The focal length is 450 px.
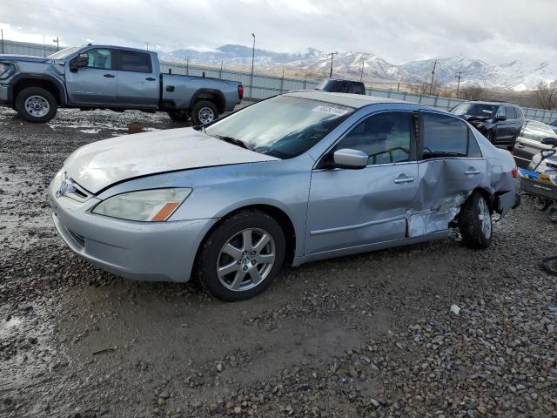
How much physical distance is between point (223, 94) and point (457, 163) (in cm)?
911

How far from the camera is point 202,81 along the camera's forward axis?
12336 mm

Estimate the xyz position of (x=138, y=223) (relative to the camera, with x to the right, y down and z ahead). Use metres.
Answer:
(-0.90, 0.09, 2.89)

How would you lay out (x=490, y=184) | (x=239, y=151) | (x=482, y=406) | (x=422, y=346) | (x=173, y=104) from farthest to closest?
(x=173, y=104)
(x=490, y=184)
(x=239, y=151)
(x=422, y=346)
(x=482, y=406)

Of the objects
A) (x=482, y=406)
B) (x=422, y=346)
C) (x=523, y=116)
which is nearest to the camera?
(x=482, y=406)

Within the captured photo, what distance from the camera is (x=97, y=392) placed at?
2.38m

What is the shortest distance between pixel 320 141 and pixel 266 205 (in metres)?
0.78

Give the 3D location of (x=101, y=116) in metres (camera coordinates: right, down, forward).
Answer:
(-5.38, -2.82, 13.66)

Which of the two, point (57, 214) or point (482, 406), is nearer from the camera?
point (482, 406)

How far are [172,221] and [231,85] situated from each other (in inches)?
416

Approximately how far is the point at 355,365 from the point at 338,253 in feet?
3.89

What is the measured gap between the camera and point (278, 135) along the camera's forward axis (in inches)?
153

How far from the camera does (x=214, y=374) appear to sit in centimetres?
261

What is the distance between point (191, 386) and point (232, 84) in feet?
37.2

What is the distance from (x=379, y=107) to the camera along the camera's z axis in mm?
4102

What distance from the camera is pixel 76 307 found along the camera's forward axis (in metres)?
3.09

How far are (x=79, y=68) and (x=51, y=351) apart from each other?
390 inches

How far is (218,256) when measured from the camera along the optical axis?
123 inches

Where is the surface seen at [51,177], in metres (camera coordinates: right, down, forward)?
(-3.18, -0.45, 6.32)

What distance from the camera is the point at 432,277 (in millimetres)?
4258

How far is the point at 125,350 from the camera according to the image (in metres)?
2.73

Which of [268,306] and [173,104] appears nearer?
[268,306]

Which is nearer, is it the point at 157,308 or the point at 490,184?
the point at 157,308
